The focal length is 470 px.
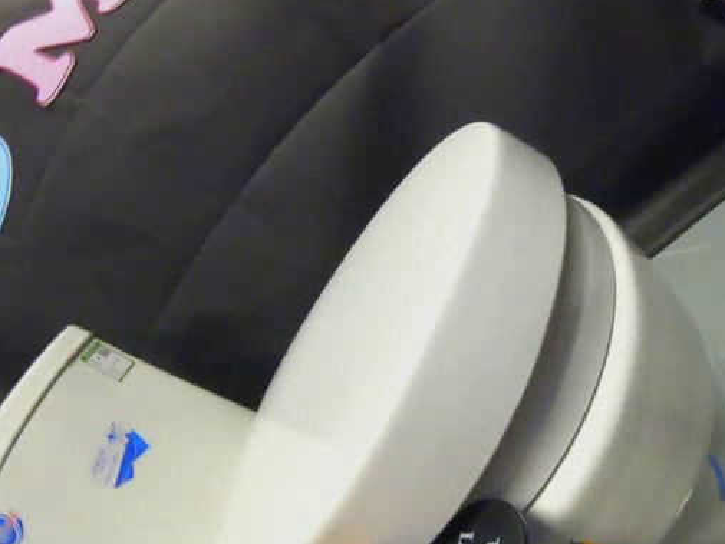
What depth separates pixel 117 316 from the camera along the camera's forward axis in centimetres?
83.1

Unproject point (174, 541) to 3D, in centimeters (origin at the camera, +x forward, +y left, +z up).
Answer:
(32.6, 18.3, -25.2)

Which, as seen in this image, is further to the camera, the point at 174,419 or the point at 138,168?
the point at 138,168

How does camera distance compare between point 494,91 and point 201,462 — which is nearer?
point 201,462

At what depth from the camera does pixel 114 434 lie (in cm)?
40.3

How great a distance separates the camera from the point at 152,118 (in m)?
0.679

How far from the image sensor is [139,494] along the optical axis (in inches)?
13.99

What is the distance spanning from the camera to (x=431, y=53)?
24.82 inches

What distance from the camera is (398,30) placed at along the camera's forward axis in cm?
61.7

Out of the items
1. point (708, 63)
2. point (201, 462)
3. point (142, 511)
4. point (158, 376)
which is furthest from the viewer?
point (708, 63)

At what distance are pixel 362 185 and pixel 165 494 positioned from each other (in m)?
0.551

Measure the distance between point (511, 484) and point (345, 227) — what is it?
0.656 m

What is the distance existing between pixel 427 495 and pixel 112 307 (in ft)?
2.859

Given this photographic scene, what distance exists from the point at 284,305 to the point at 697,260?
0.699m

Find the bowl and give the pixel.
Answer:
[645,427]

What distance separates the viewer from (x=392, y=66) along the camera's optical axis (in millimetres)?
643

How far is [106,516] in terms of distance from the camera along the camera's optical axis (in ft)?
1.043

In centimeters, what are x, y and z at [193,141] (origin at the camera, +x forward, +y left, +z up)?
(69.7, 27.7, 24.6)
